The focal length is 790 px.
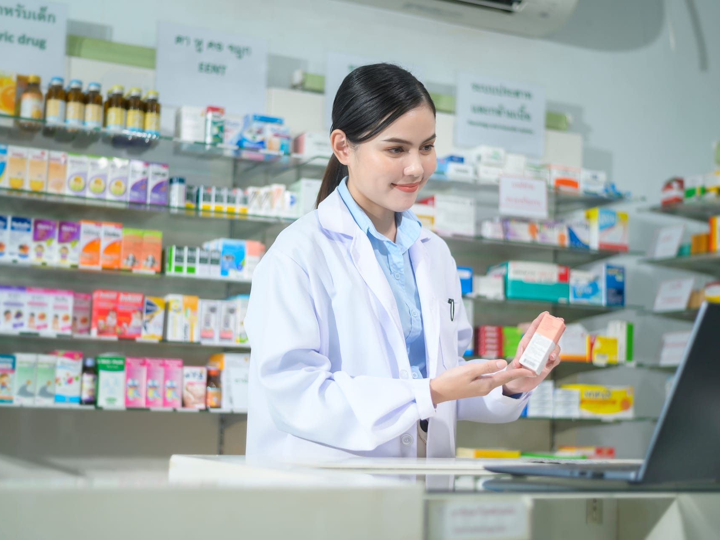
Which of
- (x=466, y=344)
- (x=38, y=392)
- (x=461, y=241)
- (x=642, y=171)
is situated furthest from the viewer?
(x=642, y=171)

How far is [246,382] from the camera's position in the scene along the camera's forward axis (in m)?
4.17

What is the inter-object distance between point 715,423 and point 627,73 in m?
5.41

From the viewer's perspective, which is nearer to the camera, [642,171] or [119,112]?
[119,112]

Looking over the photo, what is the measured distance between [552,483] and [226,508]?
0.48m

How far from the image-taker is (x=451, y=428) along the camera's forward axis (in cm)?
197

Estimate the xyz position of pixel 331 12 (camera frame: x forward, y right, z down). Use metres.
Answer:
(5.10, -0.18, -1.66)

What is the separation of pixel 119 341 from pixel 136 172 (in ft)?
2.86

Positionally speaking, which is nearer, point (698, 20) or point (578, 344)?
point (578, 344)

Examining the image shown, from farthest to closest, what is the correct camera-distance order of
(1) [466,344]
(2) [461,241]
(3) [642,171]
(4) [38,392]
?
(3) [642,171], (2) [461,241], (4) [38,392], (1) [466,344]

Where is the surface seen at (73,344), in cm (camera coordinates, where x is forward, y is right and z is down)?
(411, -149, 39)

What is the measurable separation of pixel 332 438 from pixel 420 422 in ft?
1.20

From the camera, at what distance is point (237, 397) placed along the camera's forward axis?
4.14 metres

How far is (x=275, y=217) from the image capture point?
4.27 m

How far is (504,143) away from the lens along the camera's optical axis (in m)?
5.39

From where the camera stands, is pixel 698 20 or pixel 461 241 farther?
pixel 698 20

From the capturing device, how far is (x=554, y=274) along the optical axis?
4886 millimetres

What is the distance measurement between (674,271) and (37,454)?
14.6 feet

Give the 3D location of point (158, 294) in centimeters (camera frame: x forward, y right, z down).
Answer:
(435, -111, 14)

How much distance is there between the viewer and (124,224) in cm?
428

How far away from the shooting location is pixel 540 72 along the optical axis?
18.7 ft

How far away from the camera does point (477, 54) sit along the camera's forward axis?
18.1 ft

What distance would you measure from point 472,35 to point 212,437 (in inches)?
127
